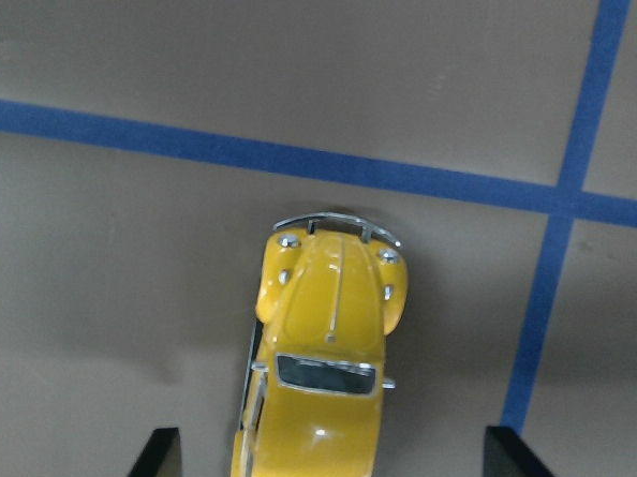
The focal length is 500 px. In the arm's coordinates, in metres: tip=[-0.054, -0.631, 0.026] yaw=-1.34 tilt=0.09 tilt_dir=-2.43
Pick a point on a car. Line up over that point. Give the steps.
Car: at (332, 289)
Where the gripper would land: (334, 437)
Gap right in the image ≈ 0.000 m
Gap up in the image ≈ 0.048 m
Image right, in the arm's axes = (cos(yaw), sin(yaw)) = (cos(-1.34), sin(-1.34)) = (0.229, -0.973)
Image up, in the arm's axes = (-sin(yaw), cos(yaw)) = (0.973, 0.229)
Move = gap right × image right + gap up × image up = 0.000 × (0.229, -0.973) + 0.048 × (0.973, 0.229) = (0.047, 0.011) m
Goal = tip + move = (-0.054, -0.631) + (0.047, 0.011) = (-0.007, -0.620) m
Length of the move = √(0.047² + 0.011²) = 0.048 m
Lined up before moving (within 0.02 m)? 0.048 ≥ 0.02, so no
